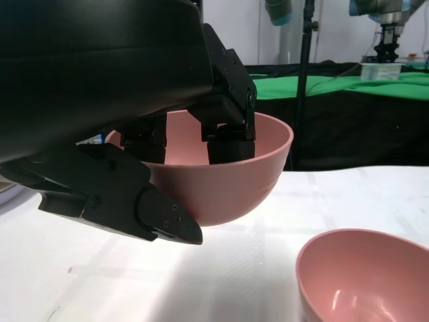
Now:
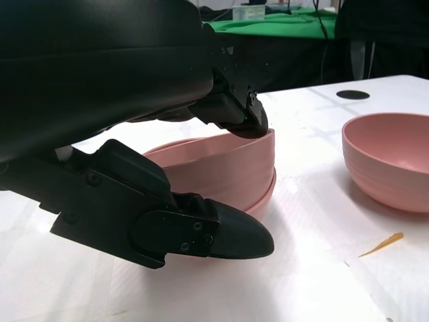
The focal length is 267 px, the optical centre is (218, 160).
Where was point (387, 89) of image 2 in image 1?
out of view
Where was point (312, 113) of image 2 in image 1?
out of view
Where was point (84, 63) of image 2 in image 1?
on the gripper
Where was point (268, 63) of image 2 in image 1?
[399, 126]
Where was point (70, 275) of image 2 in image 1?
out of view
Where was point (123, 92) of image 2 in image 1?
on the gripper
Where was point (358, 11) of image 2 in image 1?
out of view
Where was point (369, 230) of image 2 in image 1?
out of view
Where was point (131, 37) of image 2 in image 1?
on the gripper
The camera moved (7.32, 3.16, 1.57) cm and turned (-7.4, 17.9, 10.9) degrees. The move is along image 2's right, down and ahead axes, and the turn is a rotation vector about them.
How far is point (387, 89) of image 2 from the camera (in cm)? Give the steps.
Same point in image 1: out of view, so can't triangulate
Depth ≈ 53.8 cm
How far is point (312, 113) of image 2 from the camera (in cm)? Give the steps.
Same point in image 1: out of view, so can't triangulate
Depth ≈ 45.3 cm
